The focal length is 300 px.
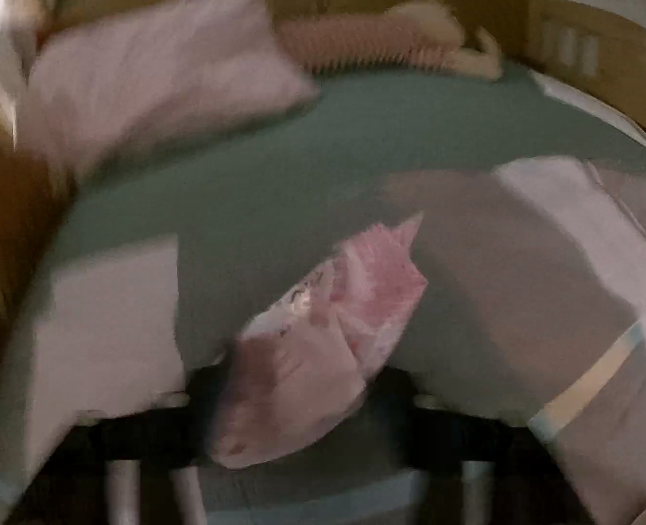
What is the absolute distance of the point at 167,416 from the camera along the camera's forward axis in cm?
6.7

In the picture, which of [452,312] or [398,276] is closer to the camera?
[398,276]

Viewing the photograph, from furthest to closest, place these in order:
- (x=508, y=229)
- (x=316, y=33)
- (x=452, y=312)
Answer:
(x=316, y=33)
(x=508, y=229)
(x=452, y=312)

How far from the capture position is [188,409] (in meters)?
0.07

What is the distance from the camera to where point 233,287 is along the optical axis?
0.16 m

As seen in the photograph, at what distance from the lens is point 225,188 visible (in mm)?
234

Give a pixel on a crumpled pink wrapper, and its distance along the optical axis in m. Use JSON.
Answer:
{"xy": [331, 328], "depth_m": 0.081}

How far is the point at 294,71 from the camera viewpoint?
39.6 cm

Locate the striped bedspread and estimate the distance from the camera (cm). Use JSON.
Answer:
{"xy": [529, 299], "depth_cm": 13.7}

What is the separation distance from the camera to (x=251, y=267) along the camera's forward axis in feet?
0.55

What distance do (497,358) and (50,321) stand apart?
0.925 ft

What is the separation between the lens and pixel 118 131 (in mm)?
285

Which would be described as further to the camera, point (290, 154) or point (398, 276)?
point (290, 154)

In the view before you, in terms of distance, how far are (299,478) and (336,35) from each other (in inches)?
27.15

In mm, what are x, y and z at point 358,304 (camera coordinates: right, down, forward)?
(10, 12, 81)

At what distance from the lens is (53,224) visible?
0.24 m

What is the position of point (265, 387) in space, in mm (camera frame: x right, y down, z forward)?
(-16, 36, 79)

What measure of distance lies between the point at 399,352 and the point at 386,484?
5.9 centimetres

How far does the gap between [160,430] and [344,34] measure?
2.267ft
